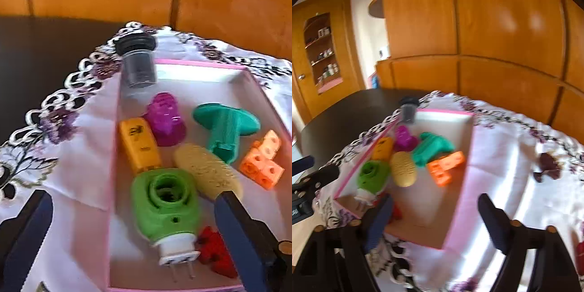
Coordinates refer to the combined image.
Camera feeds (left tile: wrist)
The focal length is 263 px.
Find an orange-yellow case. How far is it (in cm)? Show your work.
Pixel: (139, 145)
Edges: (124, 150), (154, 139)
Size in the image = sqrt((154 - 124)**2 + (150 - 139)**2) = 32 px
Actual size ~ 3.0 cm
Distance from the camera = focal length * actual size / size in the image = 263 * 3.0 / 32 = 24.7 cm
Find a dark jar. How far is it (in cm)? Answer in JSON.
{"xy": [137, 61], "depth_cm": 31.9}
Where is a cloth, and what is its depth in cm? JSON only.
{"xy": [71, 123], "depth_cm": 30.2}
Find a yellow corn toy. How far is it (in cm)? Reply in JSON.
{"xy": [209, 172], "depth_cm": 21.6}
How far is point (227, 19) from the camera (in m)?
0.52
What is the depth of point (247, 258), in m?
0.08
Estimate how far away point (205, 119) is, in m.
0.28
